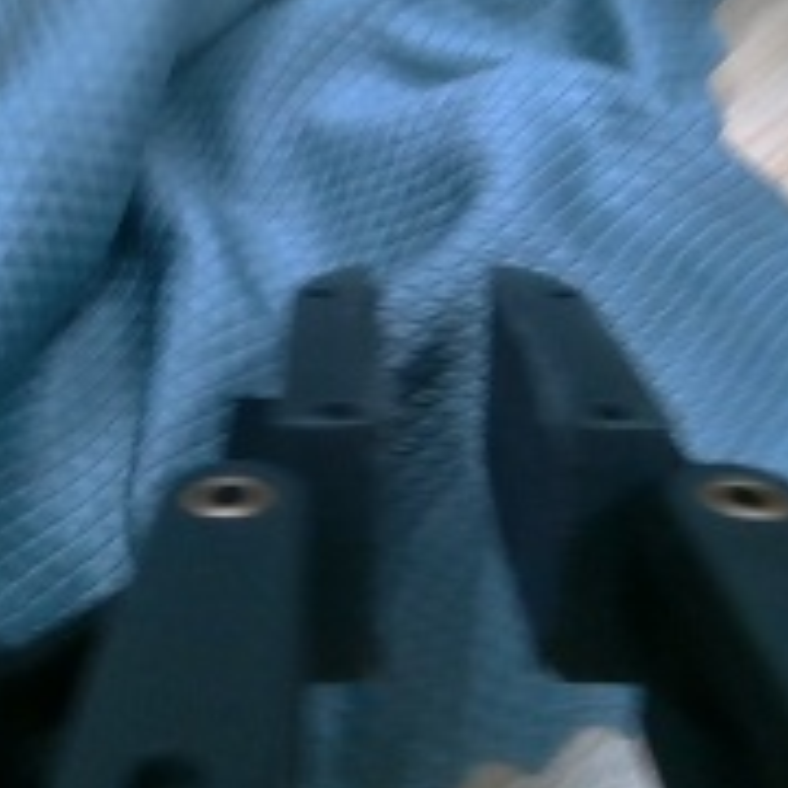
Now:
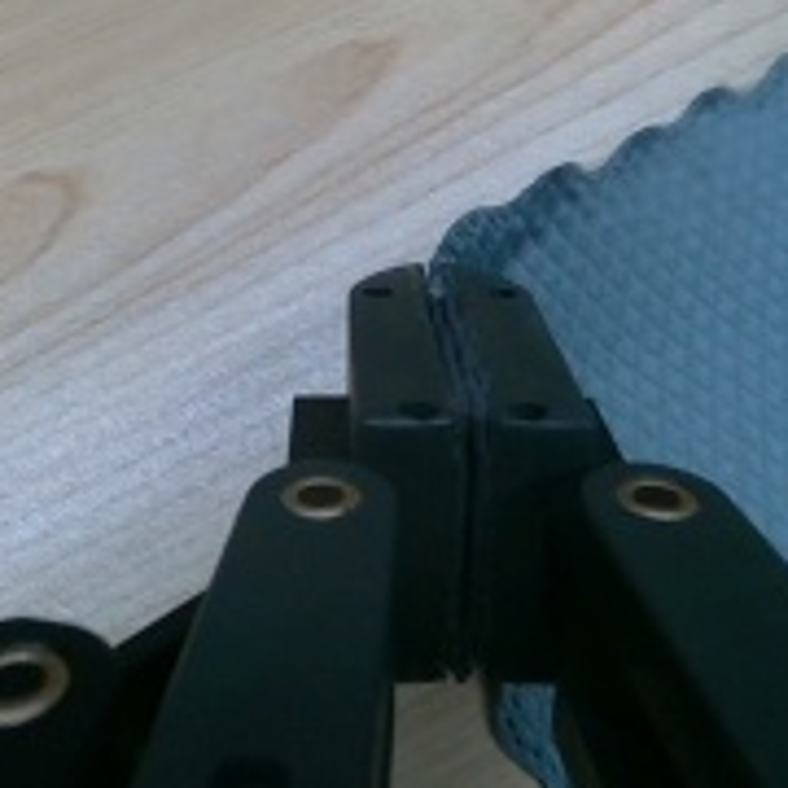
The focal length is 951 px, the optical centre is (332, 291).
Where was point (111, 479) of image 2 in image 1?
out of view
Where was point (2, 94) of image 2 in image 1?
out of view
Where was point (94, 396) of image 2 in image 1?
out of view
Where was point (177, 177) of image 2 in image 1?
out of view
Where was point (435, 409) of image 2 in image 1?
on the gripper
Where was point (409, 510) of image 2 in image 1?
on the gripper
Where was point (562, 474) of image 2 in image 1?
on the gripper
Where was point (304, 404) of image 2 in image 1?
on the gripper
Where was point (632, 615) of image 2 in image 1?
on the gripper
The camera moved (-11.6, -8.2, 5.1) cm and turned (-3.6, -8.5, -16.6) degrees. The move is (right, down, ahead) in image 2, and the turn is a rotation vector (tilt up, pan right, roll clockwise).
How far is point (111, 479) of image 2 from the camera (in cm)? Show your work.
Same point in image 1: out of view, so can't triangulate
Depth ≈ 11.4 cm
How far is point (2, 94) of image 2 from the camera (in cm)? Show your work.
Same point in image 1: out of view, so can't triangulate
Depth ≈ 14.0 cm
